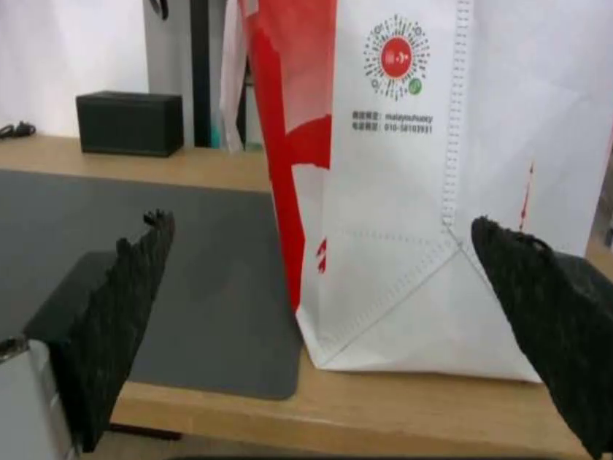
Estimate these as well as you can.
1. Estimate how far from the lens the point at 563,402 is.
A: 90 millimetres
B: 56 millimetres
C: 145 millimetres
A: 90 millimetres
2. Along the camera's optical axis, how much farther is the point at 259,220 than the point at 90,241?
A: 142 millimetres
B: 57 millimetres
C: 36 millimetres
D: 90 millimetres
D: 90 millimetres
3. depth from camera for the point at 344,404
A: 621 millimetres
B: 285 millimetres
B: 285 millimetres
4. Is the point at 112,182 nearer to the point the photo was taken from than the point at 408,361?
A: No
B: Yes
A: No
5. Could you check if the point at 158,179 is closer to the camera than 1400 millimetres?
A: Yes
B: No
A: Yes
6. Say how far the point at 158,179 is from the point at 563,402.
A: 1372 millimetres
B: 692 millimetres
B: 692 millimetres
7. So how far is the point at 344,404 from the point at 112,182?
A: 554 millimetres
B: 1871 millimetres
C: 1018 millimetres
A: 554 millimetres
